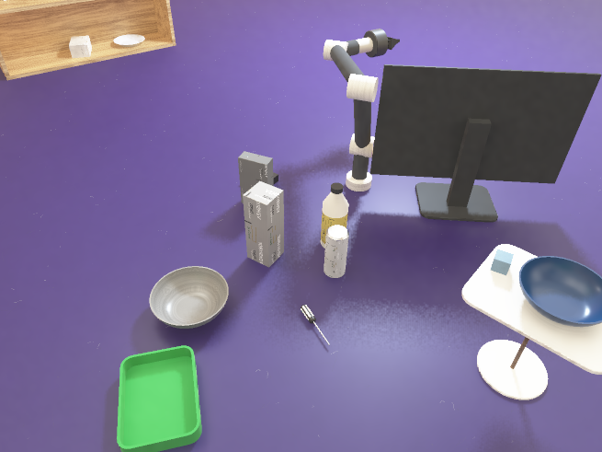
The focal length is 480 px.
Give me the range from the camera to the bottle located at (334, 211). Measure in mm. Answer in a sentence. From the viewpoint of this photo, the bottle located at (334, 211) is 1176mm away.
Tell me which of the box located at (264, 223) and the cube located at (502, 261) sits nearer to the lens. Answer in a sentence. Between the box located at (264, 223) and the cube located at (502, 261), the one more in the foreground is the cube.
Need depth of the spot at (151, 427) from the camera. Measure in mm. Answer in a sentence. The camera is separated from the spot at (151, 427) by 892mm.
